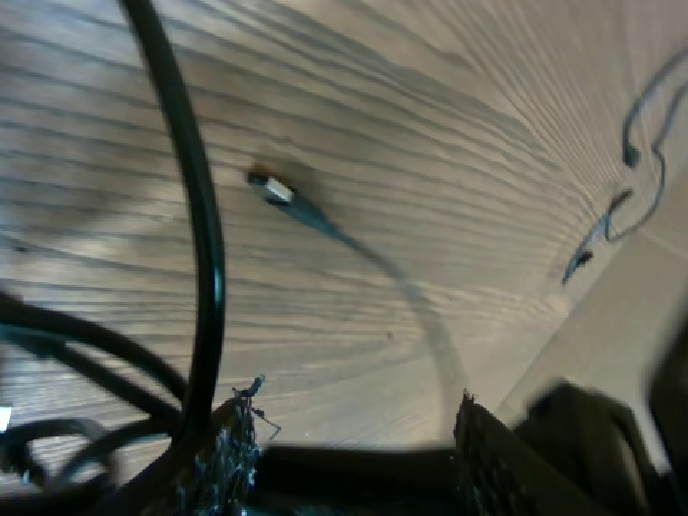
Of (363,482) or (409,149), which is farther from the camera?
(409,149)

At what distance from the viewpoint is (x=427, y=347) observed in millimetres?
404

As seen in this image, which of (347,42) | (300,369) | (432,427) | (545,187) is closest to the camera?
(347,42)

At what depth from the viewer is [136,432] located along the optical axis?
0.212 meters

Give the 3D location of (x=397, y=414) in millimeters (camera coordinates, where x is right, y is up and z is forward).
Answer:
(53, -155, 458)

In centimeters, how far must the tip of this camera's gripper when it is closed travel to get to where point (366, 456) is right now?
2.3

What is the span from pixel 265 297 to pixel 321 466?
0.117 metres

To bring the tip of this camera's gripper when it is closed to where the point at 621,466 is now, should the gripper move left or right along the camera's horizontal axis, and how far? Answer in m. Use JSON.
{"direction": "right", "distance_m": 0.071}

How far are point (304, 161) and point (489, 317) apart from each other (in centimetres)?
34.9

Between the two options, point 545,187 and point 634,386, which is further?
point 634,386

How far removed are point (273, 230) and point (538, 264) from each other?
0.373 meters

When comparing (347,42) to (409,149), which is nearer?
(347,42)

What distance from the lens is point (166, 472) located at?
64mm

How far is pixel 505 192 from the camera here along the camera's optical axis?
12.83 inches

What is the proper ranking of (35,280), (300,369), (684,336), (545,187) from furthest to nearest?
(545,187)
(300,369)
(35,280)
(684,336)

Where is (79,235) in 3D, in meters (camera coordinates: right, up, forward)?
(-0.080, 0.007, 0.142)

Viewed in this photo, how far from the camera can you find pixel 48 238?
13.6cm

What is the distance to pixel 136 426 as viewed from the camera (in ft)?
0.689

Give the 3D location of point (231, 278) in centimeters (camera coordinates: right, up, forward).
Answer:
(-4.7, -0.9, 19.5)

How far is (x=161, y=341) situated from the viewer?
19.1 centimetres

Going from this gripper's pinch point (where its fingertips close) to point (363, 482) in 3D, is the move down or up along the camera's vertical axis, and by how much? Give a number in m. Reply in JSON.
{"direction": "down", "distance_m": 0.019}

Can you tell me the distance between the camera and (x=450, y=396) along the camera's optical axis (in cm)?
55.8

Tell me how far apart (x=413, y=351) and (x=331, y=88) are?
0.869 feet

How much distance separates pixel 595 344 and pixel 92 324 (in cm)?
81.2

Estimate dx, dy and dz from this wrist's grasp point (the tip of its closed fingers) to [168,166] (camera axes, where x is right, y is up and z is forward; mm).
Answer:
(-57, 63, 53)

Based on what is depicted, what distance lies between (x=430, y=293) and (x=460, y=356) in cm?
17.7

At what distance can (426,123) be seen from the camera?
8.68 inches
